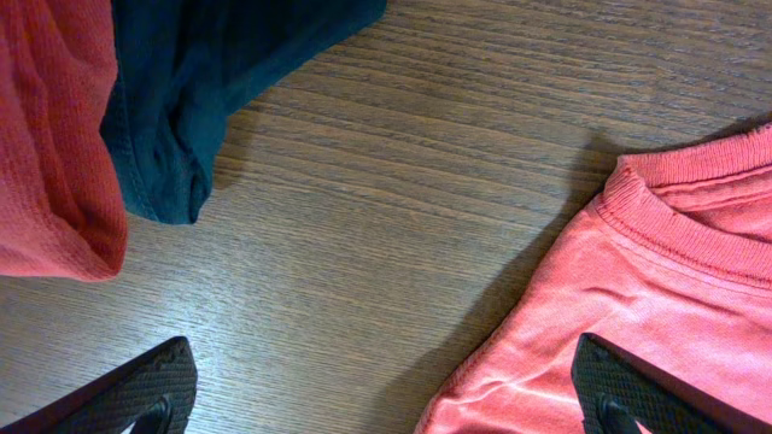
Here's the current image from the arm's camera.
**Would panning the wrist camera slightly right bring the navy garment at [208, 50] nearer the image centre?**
no

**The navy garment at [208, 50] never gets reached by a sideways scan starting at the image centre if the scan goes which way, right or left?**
right

